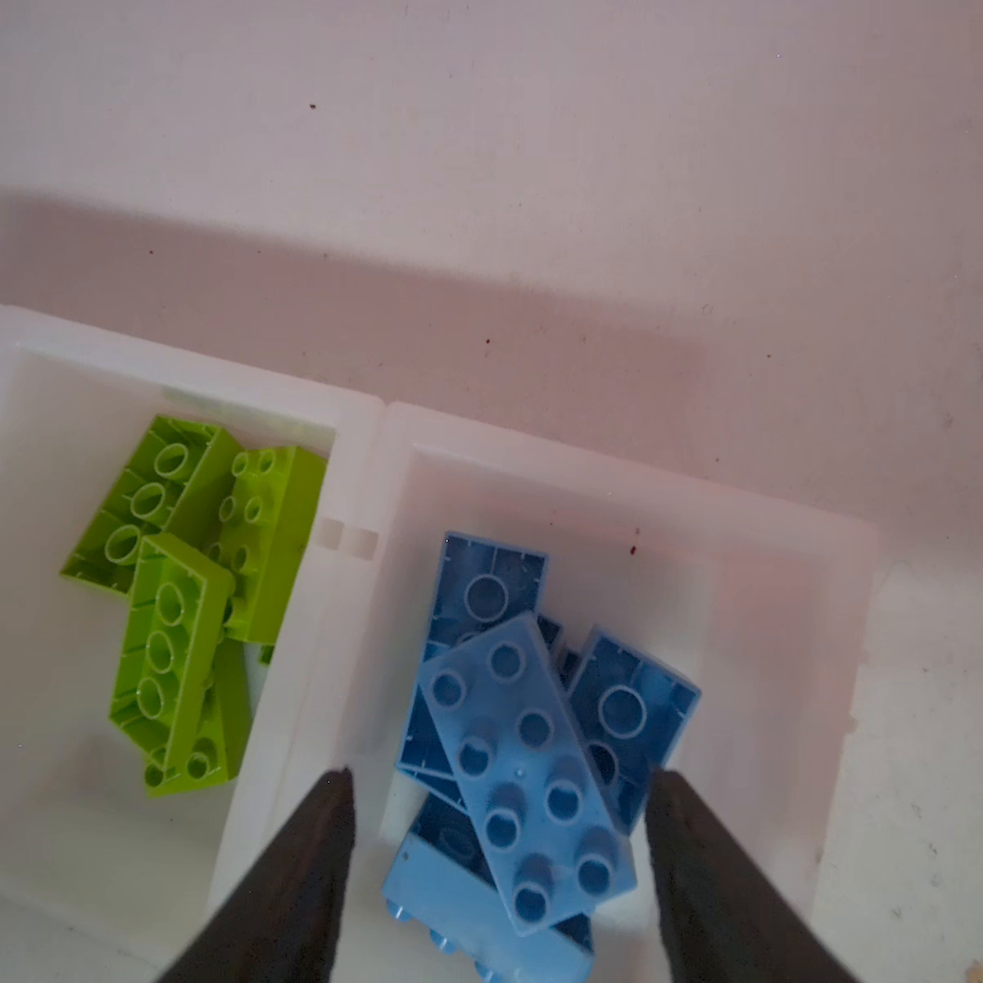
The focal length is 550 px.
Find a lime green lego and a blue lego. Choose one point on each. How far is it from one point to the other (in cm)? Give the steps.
Lime green lego: pixel (176, 479), depth ≈ 20.2 cm
Blue lego: pixel (559, 854), depth ≈ 13.0 cm
Gap across the image ≈ 15.6 cm
Depth gap = 20.2 − 13.0 = 7.2 cm
Straight-line distance = √(gap across the image² + depth gap²) = √(15.6² + 7.2²) = 17.2 cm
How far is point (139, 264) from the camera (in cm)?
25.3
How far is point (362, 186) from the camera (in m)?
0.244
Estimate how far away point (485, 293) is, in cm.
22.9
